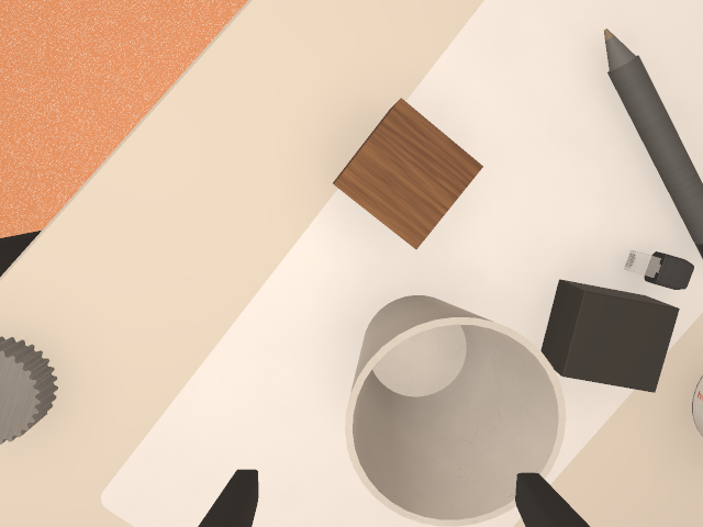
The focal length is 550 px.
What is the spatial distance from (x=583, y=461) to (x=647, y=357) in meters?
0.086

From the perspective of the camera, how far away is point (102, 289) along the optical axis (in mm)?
308

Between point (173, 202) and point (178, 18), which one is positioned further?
point (178, 18)

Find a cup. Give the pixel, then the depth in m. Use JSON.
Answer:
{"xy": [449, 413], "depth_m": 0.299}

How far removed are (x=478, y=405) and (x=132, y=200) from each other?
21.5cm

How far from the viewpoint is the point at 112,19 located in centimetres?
98.6

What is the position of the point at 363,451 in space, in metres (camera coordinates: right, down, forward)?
(0.005, 0.080, 0.233)

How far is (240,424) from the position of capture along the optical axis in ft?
1.062

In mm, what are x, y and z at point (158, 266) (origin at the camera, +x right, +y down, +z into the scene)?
(-107, 2, 307)

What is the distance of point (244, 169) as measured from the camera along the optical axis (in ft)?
0.986

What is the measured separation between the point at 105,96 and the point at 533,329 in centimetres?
94.5

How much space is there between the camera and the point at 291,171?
0.991ft

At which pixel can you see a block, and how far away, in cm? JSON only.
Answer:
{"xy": [408, 174], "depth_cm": 25.5}

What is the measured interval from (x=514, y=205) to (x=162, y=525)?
281 mm

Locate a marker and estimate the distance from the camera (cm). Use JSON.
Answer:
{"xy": [657, 134], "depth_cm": 29.2}

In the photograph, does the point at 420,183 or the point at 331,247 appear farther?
the point at 331,247

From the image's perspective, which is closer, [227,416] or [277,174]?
[277,174]

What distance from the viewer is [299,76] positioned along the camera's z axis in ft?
0.965

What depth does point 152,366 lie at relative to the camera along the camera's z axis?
31.6 cm

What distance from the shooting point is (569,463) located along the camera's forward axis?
337mm

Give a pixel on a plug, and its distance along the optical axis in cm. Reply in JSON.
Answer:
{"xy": [661, 269], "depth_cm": 30.6}
